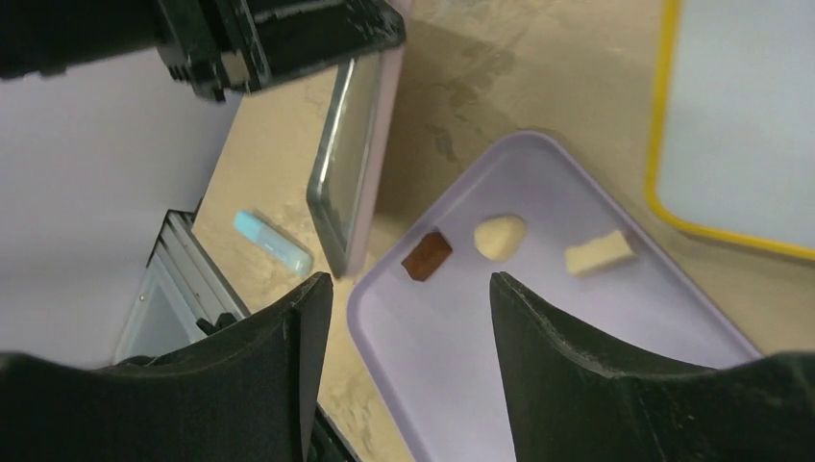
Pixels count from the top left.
How much reach is still needed along the approach axis to get level with the tray at (420, 322)? Tell me briefly.
Something like 0.068 m.
Relative to my fingertips, how far to the side is the tray at (420, 322)? Reply in plain English.
0.005 m to the right to line up with the tray at (420, 322).
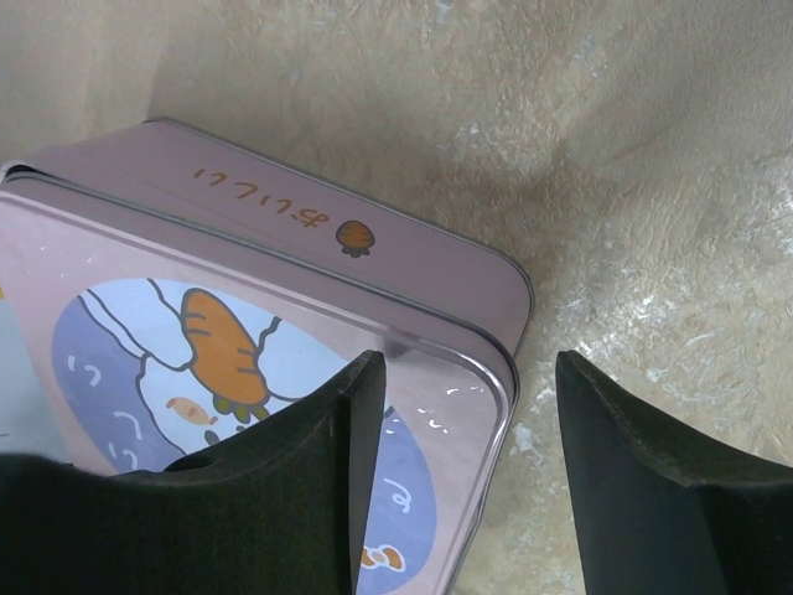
How much reach is still needed along the approach axis to get level with the box at (205, 275)? Tell me briefly.
Something like 0.024 m.
Relative to my fingertips, how far to the side is the box at (205, 275)? Reply in plain English.
0.078 m to the left to line up with the box at (205, 275).
